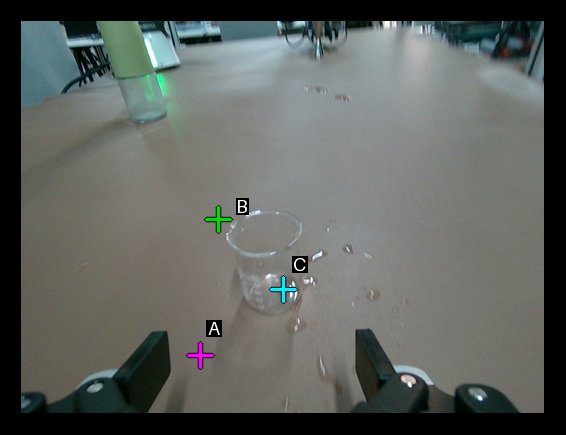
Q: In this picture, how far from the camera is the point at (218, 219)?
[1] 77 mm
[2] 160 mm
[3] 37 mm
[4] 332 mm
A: [4]
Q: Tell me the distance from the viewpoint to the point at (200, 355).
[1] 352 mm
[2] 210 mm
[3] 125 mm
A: [2]
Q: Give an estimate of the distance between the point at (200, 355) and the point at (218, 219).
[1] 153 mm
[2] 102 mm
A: [1]
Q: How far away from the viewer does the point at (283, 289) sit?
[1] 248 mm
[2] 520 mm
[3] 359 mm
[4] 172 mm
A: [1]
